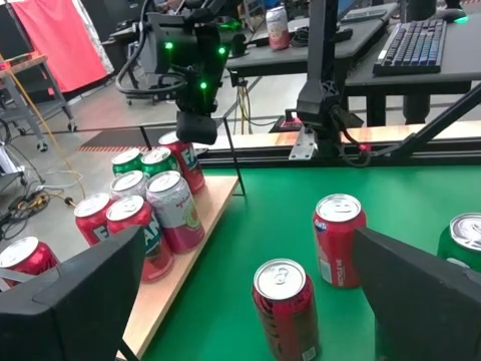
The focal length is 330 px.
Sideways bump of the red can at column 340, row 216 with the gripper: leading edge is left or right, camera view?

right

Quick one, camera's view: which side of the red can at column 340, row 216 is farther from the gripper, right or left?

right

